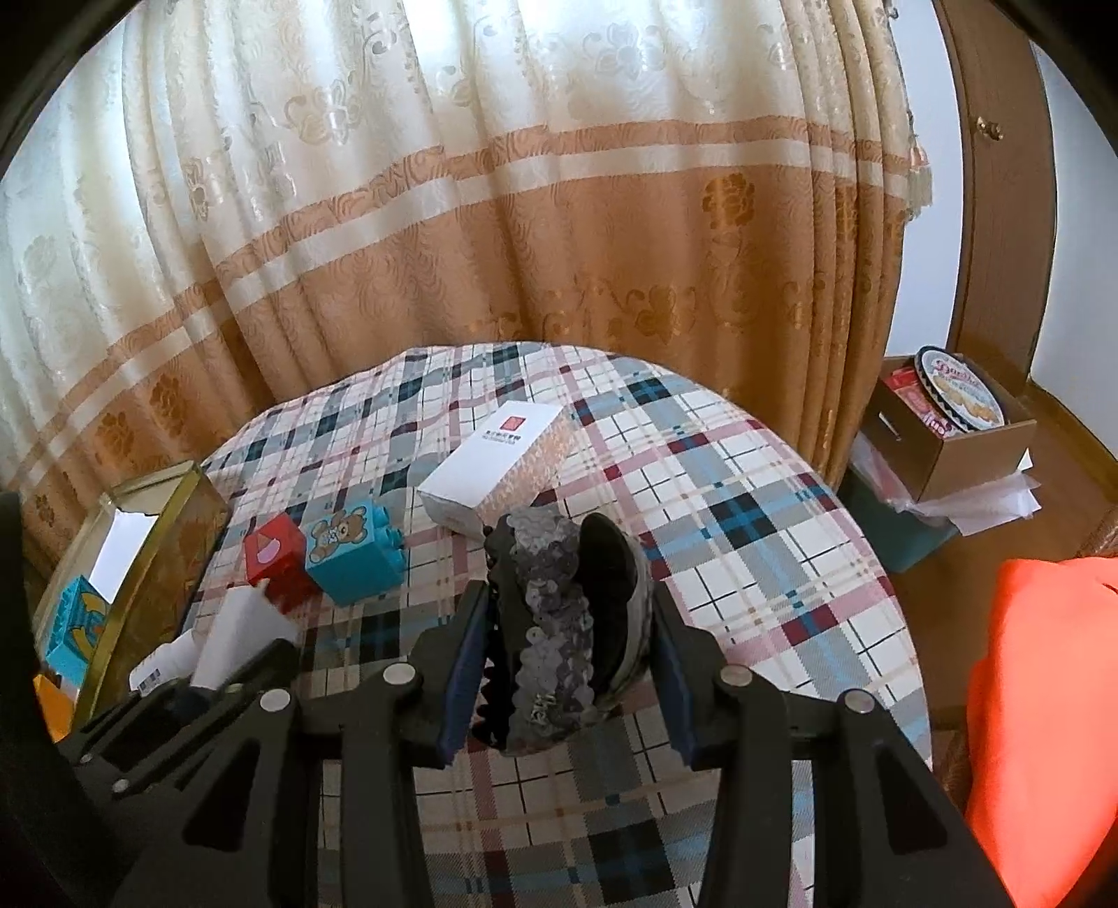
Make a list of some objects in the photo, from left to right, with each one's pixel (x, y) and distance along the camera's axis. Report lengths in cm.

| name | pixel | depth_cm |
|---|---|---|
| red toy block | [274, 552] | 17.6 |
| blue toy block | [353, 554] | 17.0 |
| white cardboard box | [516, 452] | 20.0 |
| teal trash bin | [900, 540] | 65.5 |

